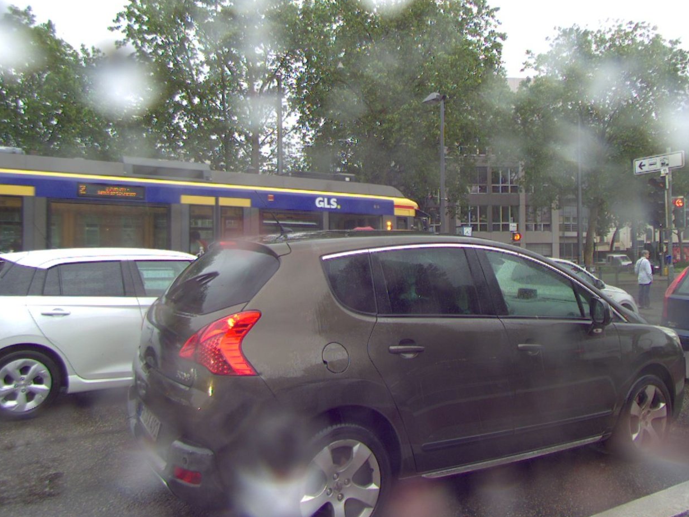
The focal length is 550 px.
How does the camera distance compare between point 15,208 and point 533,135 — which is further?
point 533,135

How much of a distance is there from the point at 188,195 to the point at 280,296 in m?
9.43

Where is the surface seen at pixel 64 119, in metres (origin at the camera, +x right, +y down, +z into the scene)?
(-22.92, -10.93, 44.91)

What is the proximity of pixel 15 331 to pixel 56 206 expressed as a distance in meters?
6.24

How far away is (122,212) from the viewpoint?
11.0 meters

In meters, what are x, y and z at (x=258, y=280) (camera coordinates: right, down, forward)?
(-0.41, 0.10, 2.63)

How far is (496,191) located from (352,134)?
30370 millimetres

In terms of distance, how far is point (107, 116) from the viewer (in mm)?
37168

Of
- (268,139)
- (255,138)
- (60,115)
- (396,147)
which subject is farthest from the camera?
(60,115)

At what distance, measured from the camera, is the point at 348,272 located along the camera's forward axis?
2939 millimetres

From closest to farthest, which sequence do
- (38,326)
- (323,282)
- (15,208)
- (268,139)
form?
(323,282) < (38,326) < (15,208) < (268,139)

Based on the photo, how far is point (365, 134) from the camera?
111 ft

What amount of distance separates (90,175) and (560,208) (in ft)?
192

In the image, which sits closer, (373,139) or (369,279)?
(369,279)

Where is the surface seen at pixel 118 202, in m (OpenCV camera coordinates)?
(-4.48, -1.07, 10.90)

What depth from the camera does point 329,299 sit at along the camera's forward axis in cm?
284

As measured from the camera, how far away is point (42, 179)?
33.5 ft

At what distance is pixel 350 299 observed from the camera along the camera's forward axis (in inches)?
112

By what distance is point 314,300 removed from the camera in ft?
9.12

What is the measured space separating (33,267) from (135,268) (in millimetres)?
897

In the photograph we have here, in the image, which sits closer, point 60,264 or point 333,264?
point 333,264

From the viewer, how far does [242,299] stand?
8.75 feet

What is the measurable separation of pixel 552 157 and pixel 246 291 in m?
42.5
